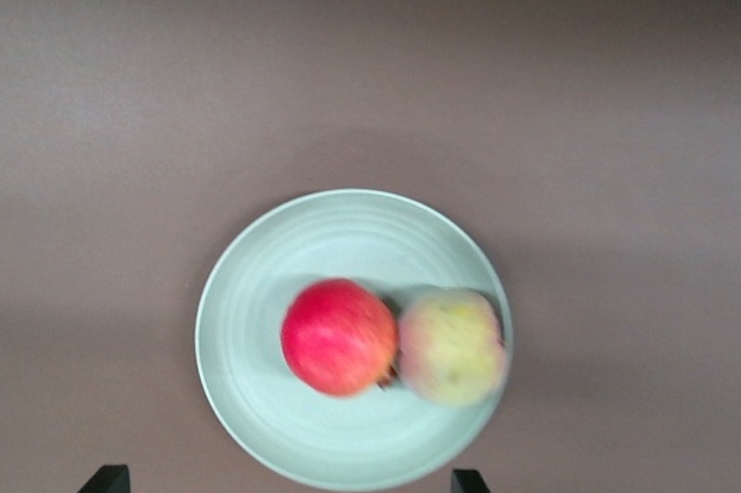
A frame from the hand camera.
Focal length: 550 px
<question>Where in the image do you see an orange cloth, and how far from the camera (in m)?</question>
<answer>not in the image</answer>
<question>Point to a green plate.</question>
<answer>[266, 423]</answer>
